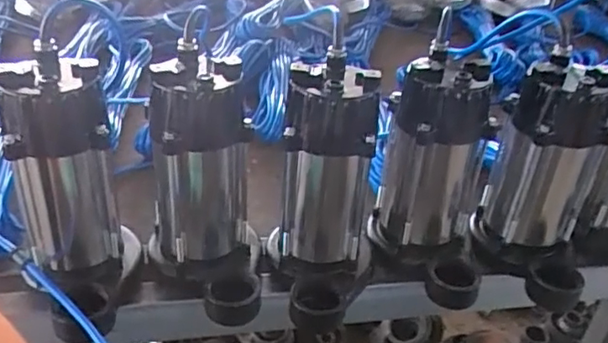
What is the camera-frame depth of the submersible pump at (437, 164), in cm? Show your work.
Edges: (441, 51), (427, 295)
Physical span across the line of sight ≈ 25.4 cm
Apparent span = sqrt((441 - 427)^2 + (295 - 51)^2) = 244 px
Focal length ≈ 590 px
Depth = focal length * physical span / apparent span = 590 * 25.4 / 244 = 61.4 cm
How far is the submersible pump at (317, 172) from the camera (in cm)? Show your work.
Edges: (331, 46), (313, 333)
Physical span across the line of sight ≈ 28.4 cm
Apparent span = sqrt((331 - 313)^2 + (333 - 46)^2) = 288 px
Depth = focal length * physical span / apparent span = 590 * 28.4 / 288 = 58.2 cm
